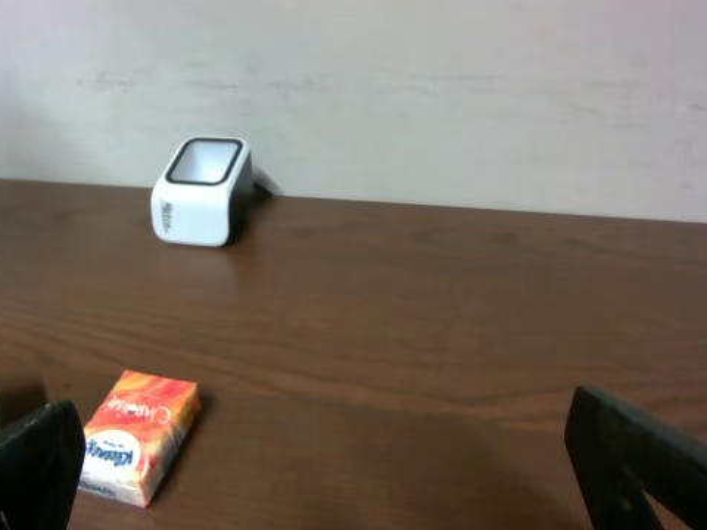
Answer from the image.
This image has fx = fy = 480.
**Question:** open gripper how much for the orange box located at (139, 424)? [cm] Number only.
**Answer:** 5.2

